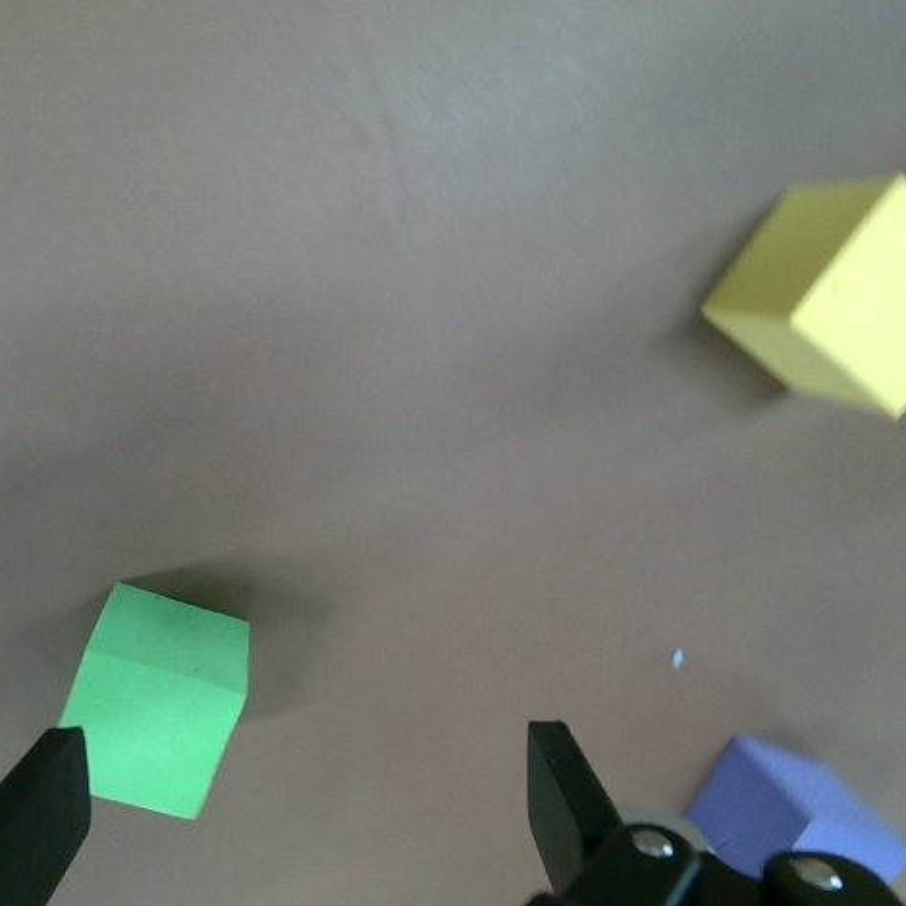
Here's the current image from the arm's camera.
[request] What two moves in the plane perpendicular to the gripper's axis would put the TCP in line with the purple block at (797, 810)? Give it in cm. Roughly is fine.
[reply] 21 right; 12 down
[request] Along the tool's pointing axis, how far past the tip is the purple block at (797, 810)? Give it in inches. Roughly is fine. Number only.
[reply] 6
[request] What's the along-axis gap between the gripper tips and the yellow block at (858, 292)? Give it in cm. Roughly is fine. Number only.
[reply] 11
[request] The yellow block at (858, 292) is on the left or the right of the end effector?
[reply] right
